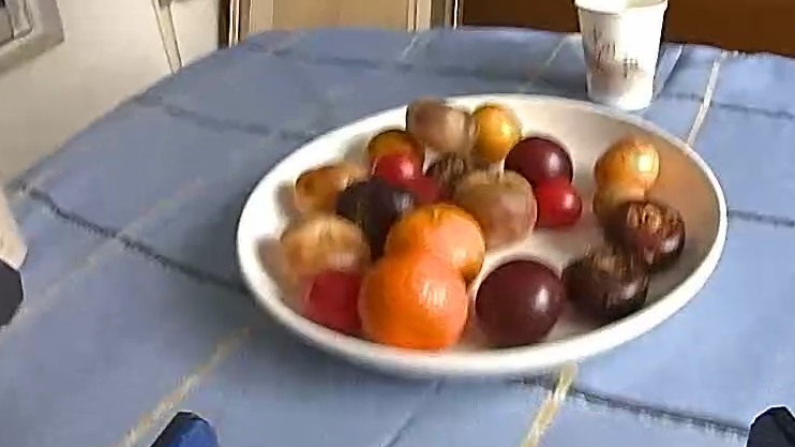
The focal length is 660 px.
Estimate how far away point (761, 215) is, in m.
0.374
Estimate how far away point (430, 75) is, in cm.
59.6
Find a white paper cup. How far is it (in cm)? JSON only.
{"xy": [620, 20], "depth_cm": 47.0}
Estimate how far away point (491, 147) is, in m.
0.409
